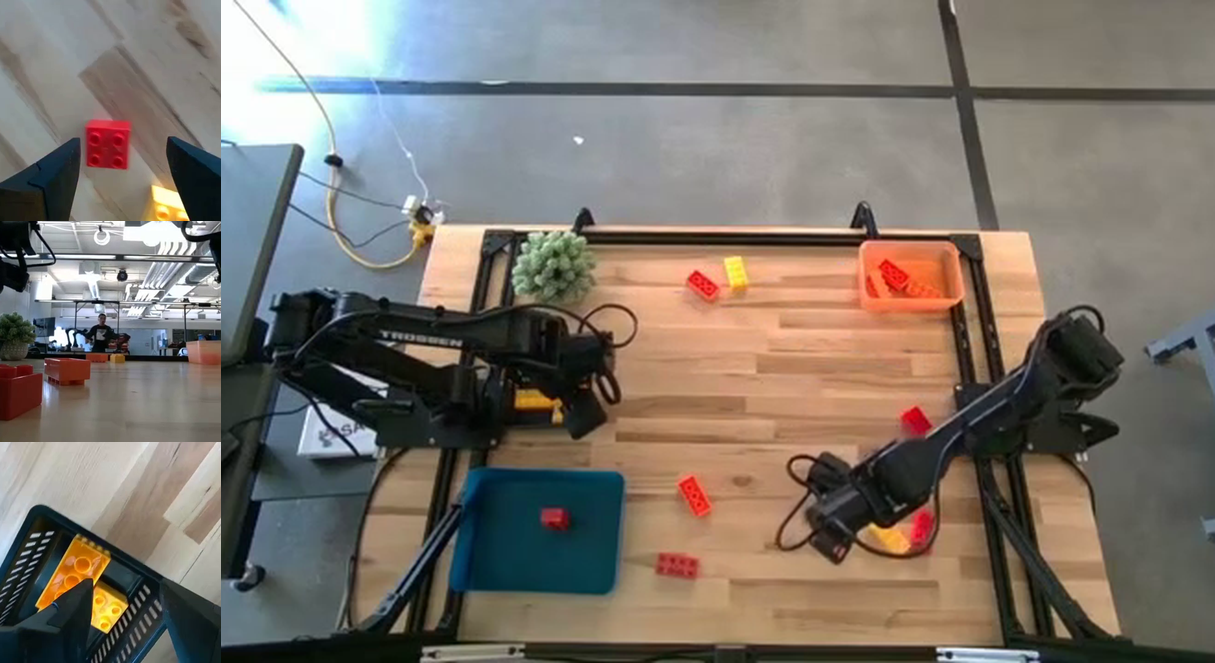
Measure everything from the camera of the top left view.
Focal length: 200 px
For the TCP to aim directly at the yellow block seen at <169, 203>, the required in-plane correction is 37 mm to the right and 64 mm down.
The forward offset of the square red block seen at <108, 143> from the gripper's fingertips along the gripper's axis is 31 mm.
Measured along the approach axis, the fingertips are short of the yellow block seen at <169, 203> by 21 mm.
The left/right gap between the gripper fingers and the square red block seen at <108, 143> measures 10 mm to the left.
